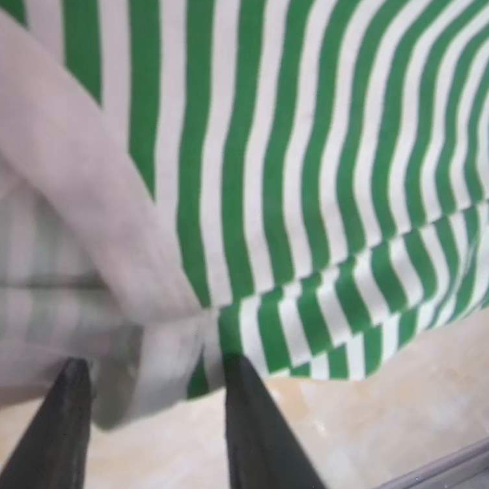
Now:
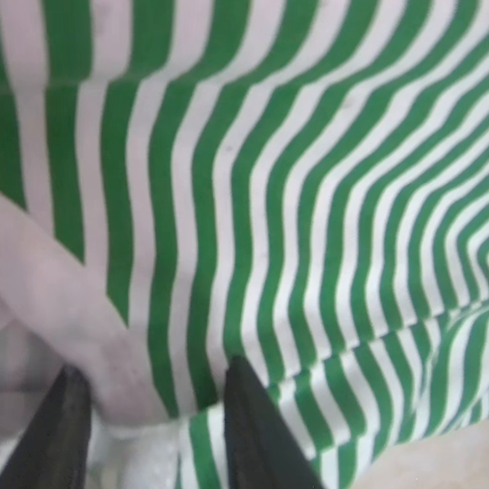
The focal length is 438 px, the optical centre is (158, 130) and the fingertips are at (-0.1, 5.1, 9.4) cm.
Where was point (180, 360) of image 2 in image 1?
[214, 243]
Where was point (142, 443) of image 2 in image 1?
[166, 337]
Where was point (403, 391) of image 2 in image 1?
[448, 278]
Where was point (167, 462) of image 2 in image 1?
[189, 358]
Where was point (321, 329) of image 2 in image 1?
[372, 213]
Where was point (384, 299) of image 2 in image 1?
[439, 181]
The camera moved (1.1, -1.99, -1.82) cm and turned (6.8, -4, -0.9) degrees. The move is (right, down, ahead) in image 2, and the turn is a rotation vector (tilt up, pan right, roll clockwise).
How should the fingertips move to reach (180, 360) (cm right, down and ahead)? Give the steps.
In image 1: (214, 243)
Lens distortion: small, but non-square pixels can throw off triangulation
Depth: about 10.1 cm
Right of the camera: about 0.5 cm
Down from the camera: about 5.0 cm
From the fingertips = (right, down, depth) - fingertips = (0.5, 5.0, 10.1) - (-0.1, 5.1, 9.4) = (0.6, -0.1, 0.7) cm
Between the fingers? maybe
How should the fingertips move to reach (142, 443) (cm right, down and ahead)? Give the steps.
In image 1: (166, 337)
Lens distortion: small
Without the rotation = (166, 337) rotated by (-6.8, 4, 0.9) degrees = (194, 406)
Disparity in x = 194 - 142 = 52 px
Pixels from centre = 194 - 158 = 36 px
Depth = (focal length * move right - pixels from centre * move ahead) / disparity = (438 * 1.1 - 36 * (-1.82)) / 52 = (481.8 - (-65.52)) / 52 = 547.32 / 52 = 10.5 cm
Right of the camera: about -0.4 cm
Down from the camera: about 7.0 cm
From the fingertips = (right, down, depth) - fingertips = (-0.4, 7.0, 10.5) - (-0.1, 5.1, 9.4) = (-0.3, 1.9, 1.1) cm
Between the fingers? no
